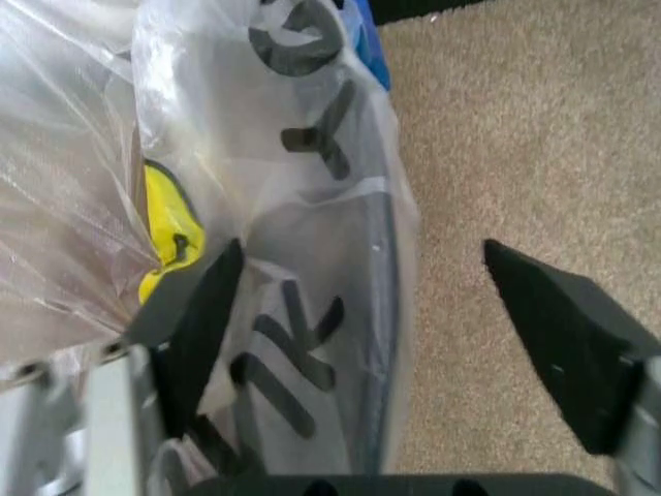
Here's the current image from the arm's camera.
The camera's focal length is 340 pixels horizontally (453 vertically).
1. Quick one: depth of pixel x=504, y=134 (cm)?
roughly 34.2 centimetres
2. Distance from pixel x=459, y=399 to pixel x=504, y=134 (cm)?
roughly 20.5 centimetres
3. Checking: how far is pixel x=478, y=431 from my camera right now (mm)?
roughly 304 millimetres
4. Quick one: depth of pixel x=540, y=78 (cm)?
roughly 34.4 centimetres
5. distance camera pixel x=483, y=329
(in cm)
roughly 31.8 centimetres
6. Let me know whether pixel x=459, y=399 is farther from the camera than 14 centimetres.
yep
